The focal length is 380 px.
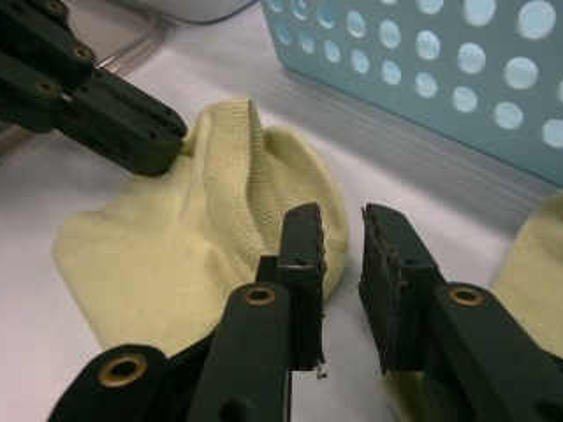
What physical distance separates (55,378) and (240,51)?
6.91 inches

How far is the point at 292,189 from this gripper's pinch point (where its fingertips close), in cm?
2.2

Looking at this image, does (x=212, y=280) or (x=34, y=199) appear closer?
(x=212, y=280)

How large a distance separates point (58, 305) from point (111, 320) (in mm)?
46

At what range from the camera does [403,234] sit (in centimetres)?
7.8

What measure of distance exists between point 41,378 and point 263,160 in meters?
0.10

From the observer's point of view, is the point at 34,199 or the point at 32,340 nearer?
the point at 32,340

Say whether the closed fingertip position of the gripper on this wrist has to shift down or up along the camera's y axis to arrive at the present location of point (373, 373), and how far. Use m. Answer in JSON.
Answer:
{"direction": "down", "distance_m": 0.037}

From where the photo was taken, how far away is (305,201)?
0.12m

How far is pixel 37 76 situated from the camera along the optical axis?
132mm

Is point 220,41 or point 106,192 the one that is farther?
point 220,41

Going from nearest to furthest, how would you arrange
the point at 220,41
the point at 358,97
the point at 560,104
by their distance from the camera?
1. the point at 560,104
2. the point at 358,97
3. the point at 220,41

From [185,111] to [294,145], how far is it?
93 millimetres

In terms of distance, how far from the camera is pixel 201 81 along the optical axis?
0.21 m

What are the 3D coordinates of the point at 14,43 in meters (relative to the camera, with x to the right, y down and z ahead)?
(-0.095, -0.060, 0.143)

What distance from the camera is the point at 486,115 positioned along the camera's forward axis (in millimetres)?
120

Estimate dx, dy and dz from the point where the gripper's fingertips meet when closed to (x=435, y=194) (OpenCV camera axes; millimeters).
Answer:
(37, -12, 18)

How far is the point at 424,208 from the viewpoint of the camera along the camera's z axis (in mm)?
127

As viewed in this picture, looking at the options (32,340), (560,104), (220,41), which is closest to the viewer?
(560,104)

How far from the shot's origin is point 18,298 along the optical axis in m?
0.15

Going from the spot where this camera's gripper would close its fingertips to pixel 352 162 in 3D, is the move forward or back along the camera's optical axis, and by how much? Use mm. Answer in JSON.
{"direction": "forward", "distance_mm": 36}

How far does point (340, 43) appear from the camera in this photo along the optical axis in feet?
0.49

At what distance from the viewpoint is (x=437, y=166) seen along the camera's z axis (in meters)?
0.14

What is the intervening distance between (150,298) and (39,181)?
0.12m

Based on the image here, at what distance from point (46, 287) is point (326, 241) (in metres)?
0.11

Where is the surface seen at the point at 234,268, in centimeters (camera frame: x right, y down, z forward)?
(-1.2, 1.5, 10.4)

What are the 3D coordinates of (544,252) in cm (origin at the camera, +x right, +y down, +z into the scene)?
(7.1, 1.1, 9.8)
